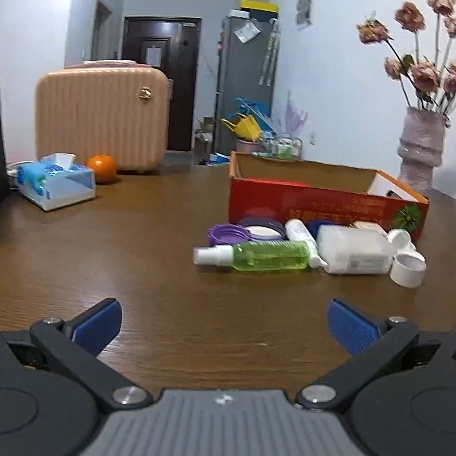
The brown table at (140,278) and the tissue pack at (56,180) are 25 cm apart.
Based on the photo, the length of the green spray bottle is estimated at 13 cm.
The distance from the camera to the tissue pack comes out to 46 cm.
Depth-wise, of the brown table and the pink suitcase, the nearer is the brown table.
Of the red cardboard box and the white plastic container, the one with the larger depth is the red cardboard box.
